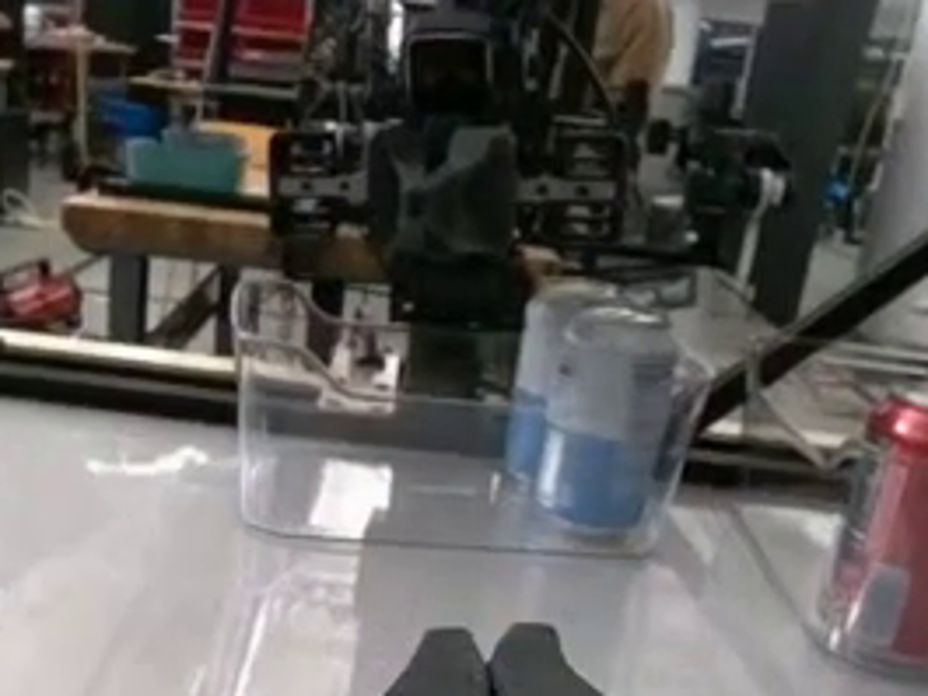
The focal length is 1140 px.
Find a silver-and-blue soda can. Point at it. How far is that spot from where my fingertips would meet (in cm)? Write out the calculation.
Where the fingertips would meet: at (491, 690), depth ≈ 11.0 cm
Silver-and-blue soda can: at (607, 396), depth ≈ 61.6 cm
Ahead = object depth - fingertip depth = 61.6 - 11.0 = 50.6 cm
Right of the fingertips ≈ 11.0 cm
Down from the fingertips ≈ -7.1 cm
Straight-line distance = √(ahead² + right² + down²) = √(50.6² + 11.0² + (-7.1)²) = 52.3 cm
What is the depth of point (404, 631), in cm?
51.9
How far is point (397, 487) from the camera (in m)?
0.688
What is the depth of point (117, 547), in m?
0.573
